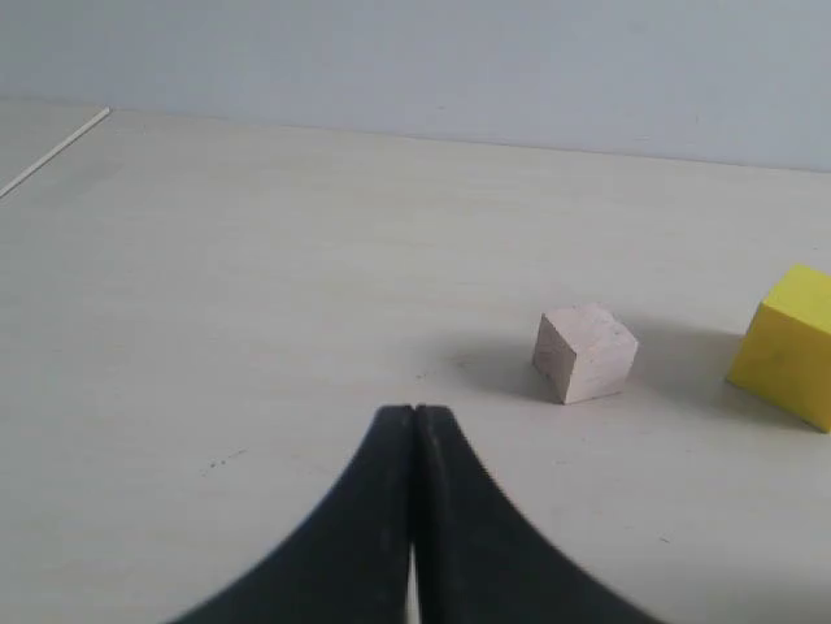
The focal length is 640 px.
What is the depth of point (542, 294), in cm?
45.6
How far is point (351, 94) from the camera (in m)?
0.65
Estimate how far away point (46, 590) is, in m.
0.27
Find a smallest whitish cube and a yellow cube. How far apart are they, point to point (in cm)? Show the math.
Smallest whitish cube: at (587, 350), depth ≈ 34.8 cm
Yellow cube: at (790, 347), depth ≈ 35.5 cm
Difference in the image plane ≈ 11.2 cm
Depth difference = 35.5 - 34.8 = 0.7 cm
Distance = √(difference in the image plane² + depth difference²) = √(11.2² + 0.7²) = 11.2 cm
